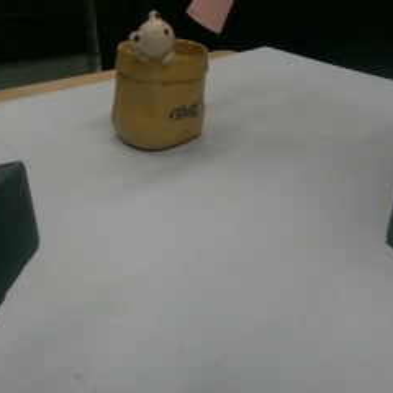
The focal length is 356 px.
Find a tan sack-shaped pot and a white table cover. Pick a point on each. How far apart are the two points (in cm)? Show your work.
Tan sack-shaped pot: pixel (159, 98), depth ≈ 27.7 cm
White table cover: pixel (241, 262), depth ≈ 20.0 cm
Offset across the image ≈ 12.5 cm
Depth offset = 27.7 - 20.0 = 7.7 cm
Straight-line distance = sqrt(offset across the image^2 + depth offset^2) = sqrt(12.5^2 + 7.7^2) = 14.7 cm
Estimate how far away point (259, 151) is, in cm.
31.6
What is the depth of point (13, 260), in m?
0.078
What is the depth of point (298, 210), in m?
0.246
